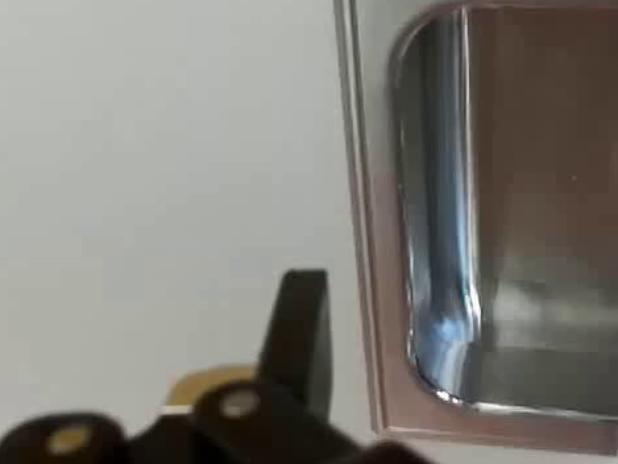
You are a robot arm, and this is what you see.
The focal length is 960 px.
How far is the spot at pixel (x=588, y=244) from me, looking through this camera (m)? A rough figure will do.
=> 0.72 m.
Where along the depth axis is the spot at pixel (x=303, y=194), counting from the camera (m)? A rough figure will do.
=> 0.64 m.
What distance separates the spot at pixel (x=583, y=439) from the camera (m)? A rough figure will do.
=> 0.68 m.
What is the distance between the spot at pixel (x=535, y=290) and the spot at pixel (x=513, y=117), measured point to point (m)? A rough figure will do.
=> 0.15 m.
What's the depth to the spot at pixel (x=535, y=290) (m)? A rough figure will do.
=> 0.75 m.
How far does the camera sit from the spot at pixel (x=121, y=348) (m)? A rough figure will do.
=> 0.76 m.
The spot at pixel (x=73, y=114) — depth (m)? A rough figure will do.
=> 0.65 m.
